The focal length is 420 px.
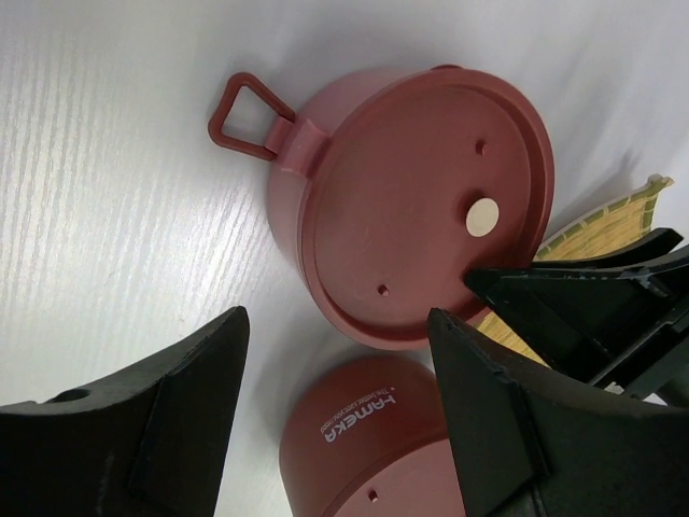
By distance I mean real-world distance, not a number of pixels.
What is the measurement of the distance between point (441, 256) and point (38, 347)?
224mm

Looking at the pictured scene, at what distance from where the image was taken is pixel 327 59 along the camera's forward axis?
0.731 ft

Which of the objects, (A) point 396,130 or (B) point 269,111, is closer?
(A) point 396,130

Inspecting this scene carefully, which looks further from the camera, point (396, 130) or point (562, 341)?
point (562, 341)

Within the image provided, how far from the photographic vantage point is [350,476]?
0.757ft

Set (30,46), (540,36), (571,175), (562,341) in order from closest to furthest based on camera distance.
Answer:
(30,46)
(562,341)
(540,36)
(571,175)

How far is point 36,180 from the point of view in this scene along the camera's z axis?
194mm

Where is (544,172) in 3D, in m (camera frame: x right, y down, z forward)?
(0.105, -0.047, 0.220)

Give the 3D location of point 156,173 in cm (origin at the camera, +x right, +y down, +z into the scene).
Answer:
(-9.7, -4.5, 21.3)

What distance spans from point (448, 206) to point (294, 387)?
0.17 m

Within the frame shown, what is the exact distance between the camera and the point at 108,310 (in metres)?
0.23

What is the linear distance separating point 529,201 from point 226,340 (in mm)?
187

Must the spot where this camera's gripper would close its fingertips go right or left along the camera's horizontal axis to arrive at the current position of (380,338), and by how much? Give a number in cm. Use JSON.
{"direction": "right", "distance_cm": 2.0}

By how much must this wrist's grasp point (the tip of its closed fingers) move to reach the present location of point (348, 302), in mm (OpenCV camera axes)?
(3, 1, 66)

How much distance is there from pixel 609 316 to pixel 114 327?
0.874 ft

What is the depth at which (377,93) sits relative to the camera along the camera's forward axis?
0.18 m

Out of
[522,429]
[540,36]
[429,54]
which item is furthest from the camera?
[540,36]

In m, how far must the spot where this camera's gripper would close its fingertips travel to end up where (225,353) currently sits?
0.04

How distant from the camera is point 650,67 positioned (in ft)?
1.03

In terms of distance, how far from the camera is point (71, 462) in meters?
0.06

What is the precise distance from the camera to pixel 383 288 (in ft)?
0.73

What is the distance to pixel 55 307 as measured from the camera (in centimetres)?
21.9

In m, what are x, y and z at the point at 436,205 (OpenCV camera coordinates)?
(0.046, -0.029, 0.214)

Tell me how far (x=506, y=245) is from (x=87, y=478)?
0.749 ft

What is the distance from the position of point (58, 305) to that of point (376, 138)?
18.6cm

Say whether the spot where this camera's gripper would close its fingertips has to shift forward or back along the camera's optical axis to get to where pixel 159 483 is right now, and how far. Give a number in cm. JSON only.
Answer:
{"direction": "back", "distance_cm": 7.2}

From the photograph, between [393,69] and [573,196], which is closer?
[393,69]
